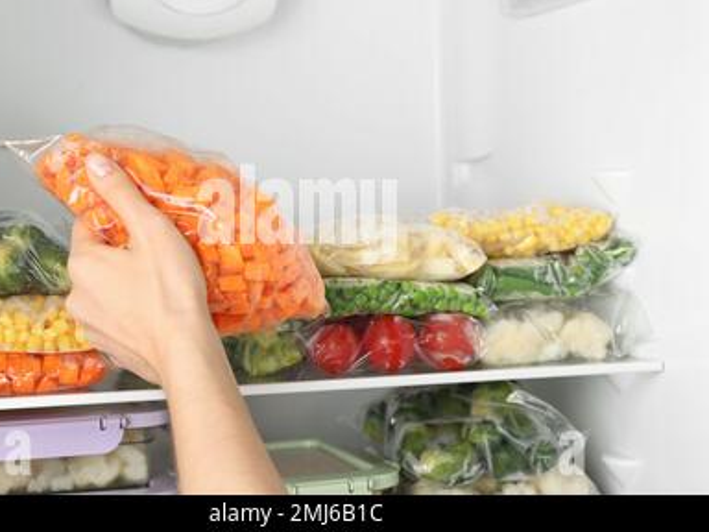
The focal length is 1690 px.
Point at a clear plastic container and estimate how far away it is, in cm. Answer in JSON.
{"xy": [329, 470], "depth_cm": 129.7}
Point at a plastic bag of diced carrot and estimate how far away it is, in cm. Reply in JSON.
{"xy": [202, 213], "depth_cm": 108.9}
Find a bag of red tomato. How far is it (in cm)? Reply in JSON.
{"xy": [396, 344], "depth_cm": 122.9}
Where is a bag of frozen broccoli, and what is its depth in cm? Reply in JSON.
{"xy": [479, 440], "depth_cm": 128.2}
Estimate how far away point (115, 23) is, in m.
1.417
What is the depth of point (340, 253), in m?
1.227
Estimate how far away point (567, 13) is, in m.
1.329
